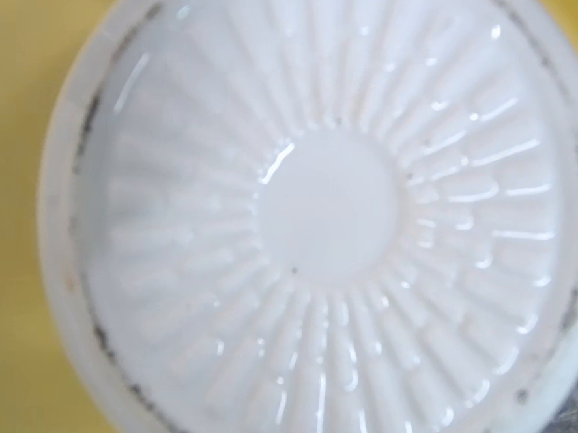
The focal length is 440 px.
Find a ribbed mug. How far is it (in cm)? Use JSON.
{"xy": [326, 208], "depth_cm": 6.8}
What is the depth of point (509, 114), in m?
0.066
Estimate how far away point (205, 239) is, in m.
0.066
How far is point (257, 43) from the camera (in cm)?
6.7
